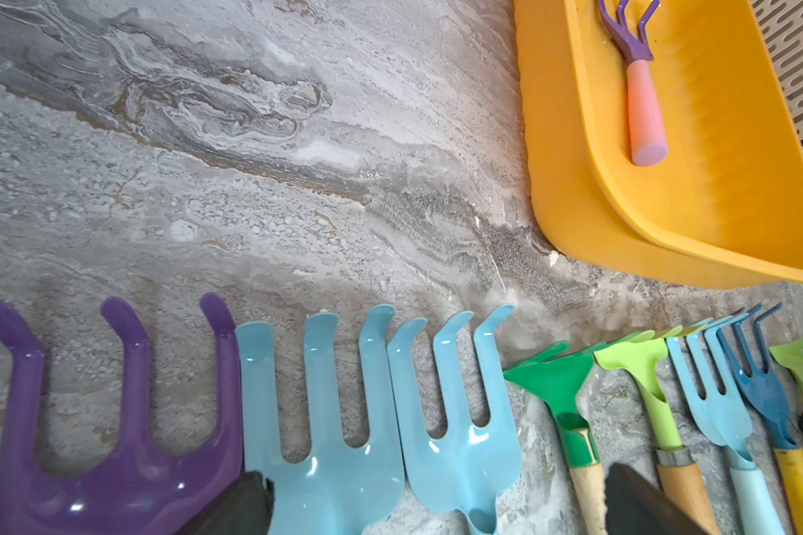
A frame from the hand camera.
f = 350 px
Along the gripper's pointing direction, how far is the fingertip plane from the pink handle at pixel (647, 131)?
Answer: 24.4 centimeters.
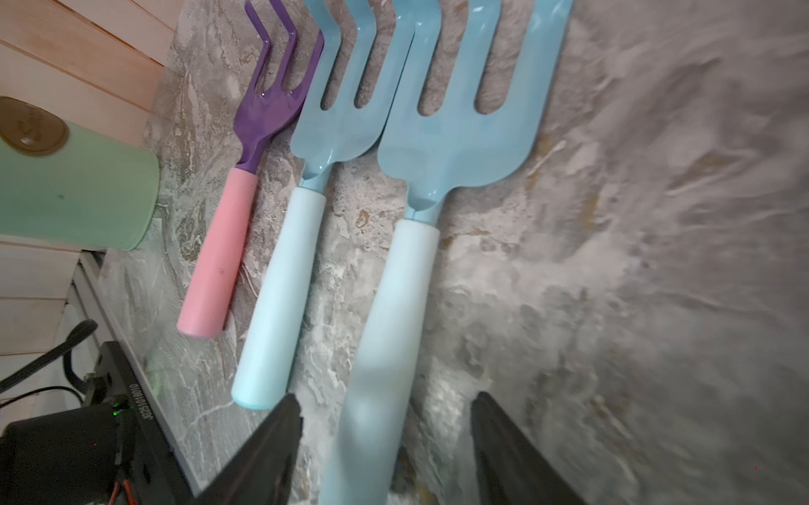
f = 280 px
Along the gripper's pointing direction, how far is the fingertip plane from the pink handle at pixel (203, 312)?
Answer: 7.5 centimeters.
